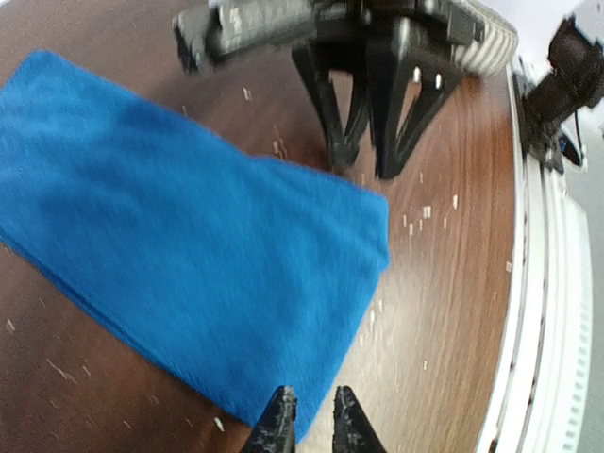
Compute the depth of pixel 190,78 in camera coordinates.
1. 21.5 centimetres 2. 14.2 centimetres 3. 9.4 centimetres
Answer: 1.
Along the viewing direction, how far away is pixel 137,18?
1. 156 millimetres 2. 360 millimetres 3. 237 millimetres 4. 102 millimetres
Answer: 3.
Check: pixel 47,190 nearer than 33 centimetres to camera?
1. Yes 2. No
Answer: 1.
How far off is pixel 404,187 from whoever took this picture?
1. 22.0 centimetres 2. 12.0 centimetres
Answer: 1.
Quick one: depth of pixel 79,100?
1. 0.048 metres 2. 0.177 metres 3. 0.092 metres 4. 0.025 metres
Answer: 2.
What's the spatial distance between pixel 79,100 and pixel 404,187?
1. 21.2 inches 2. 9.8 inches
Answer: 2.
